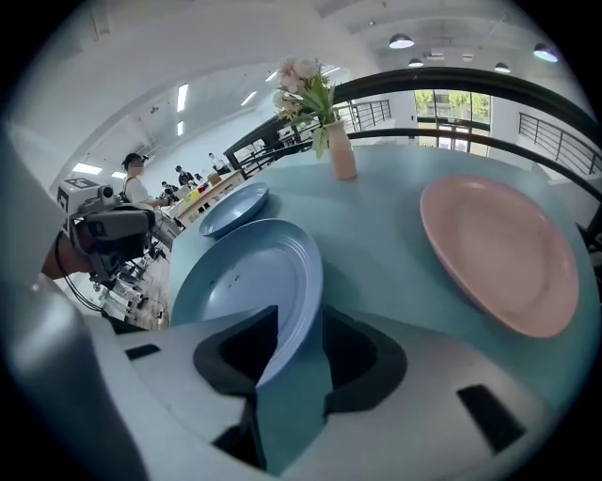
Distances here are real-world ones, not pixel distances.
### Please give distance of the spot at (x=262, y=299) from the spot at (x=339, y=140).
323 mm

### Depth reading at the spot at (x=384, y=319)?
107 mm

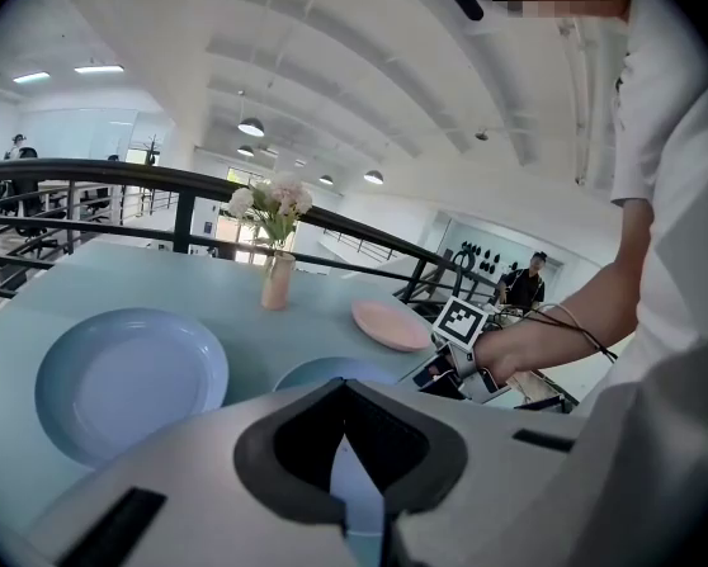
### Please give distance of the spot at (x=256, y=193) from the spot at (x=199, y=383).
326 mm

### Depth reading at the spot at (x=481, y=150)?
3377 mm

